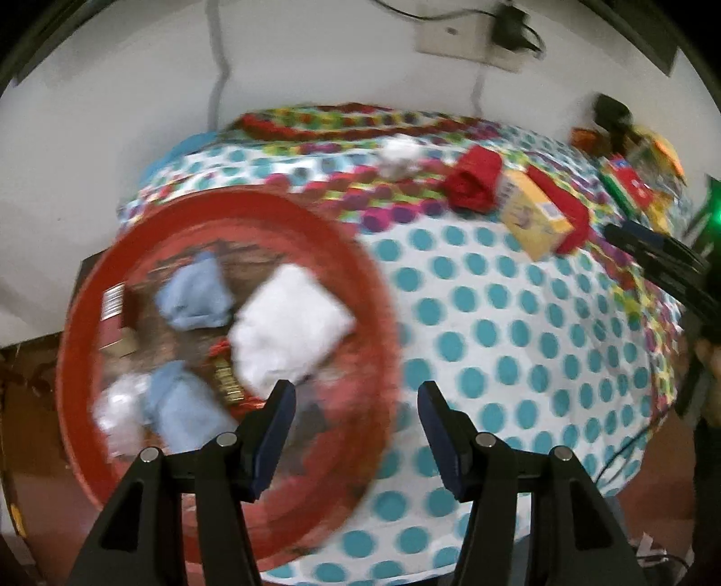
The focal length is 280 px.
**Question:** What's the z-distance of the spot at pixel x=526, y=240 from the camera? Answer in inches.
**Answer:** 9.3

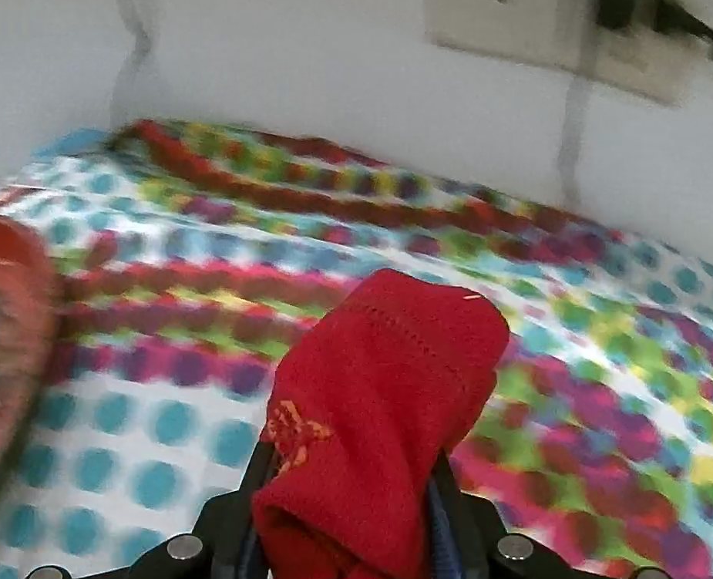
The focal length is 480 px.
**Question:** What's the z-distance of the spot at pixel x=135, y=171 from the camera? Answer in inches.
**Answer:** 14.7

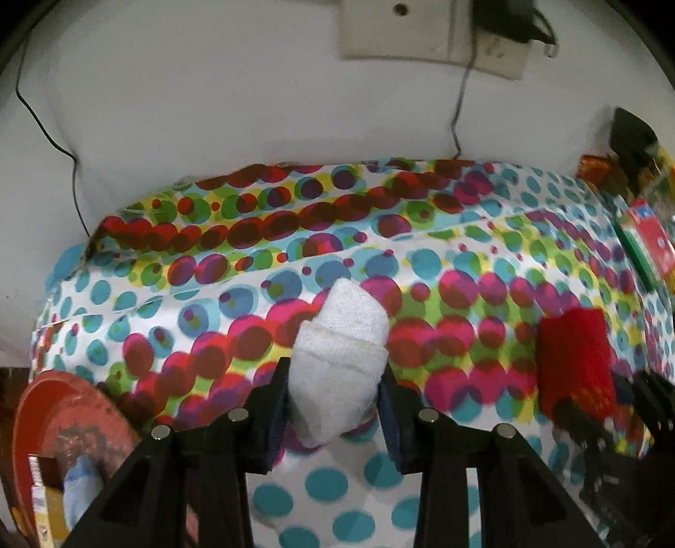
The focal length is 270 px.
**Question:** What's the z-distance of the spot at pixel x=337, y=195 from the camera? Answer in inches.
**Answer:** 9.0

